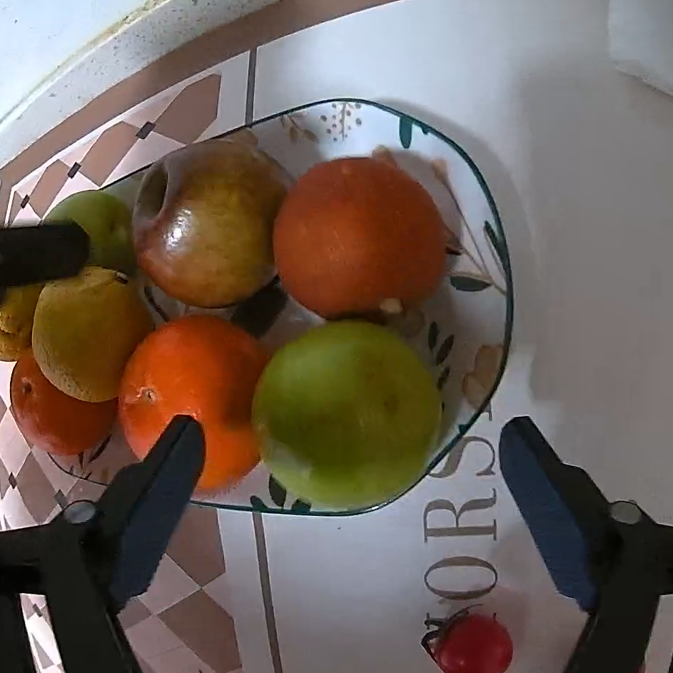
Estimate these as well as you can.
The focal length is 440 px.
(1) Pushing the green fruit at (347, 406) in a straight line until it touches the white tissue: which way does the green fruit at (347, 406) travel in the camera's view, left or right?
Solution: Right.
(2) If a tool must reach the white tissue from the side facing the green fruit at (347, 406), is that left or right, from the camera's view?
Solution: Left.
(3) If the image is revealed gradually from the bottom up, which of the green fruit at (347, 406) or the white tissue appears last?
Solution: The white tissue.
